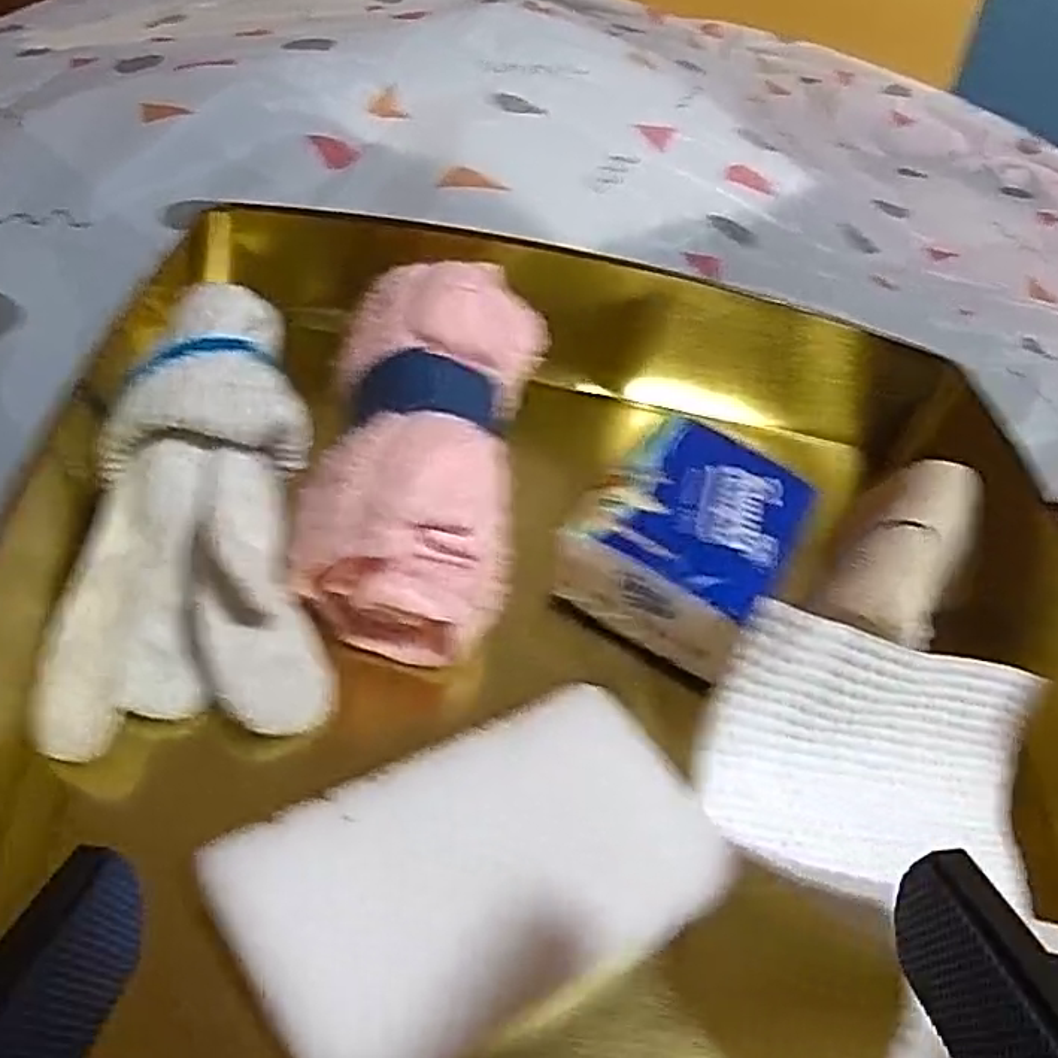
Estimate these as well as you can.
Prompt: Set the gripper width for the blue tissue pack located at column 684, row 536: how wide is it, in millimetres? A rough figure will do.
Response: 50 millimeters

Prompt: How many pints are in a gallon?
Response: Eight

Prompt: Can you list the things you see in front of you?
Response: Gold tray, knitted gloves, pink bundle, blue-and-white pack, beige roll, white ribbed cloth, white block, patterned tablecloth.

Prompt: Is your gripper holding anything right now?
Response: No, the jaws look open and empty.

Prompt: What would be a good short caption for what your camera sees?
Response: Soft household items in a shiny gold tray

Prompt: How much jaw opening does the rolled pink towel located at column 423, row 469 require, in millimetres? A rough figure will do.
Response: 44 millimeters

